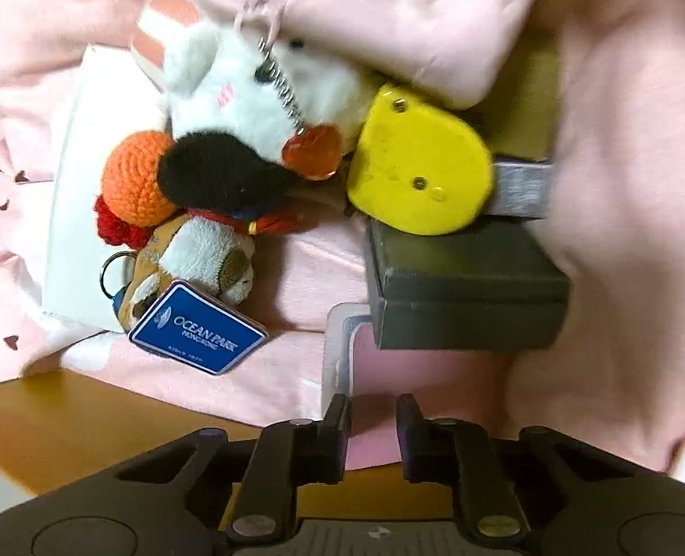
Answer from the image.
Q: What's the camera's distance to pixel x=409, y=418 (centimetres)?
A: 11.3 cm
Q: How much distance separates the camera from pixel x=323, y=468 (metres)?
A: 0.095 m
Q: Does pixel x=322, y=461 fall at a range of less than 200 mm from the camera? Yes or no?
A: yes
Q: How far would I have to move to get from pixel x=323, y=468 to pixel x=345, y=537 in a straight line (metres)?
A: 0.041 m
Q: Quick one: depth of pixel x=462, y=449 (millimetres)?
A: 84 mm
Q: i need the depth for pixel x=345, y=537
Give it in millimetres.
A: 55 mm
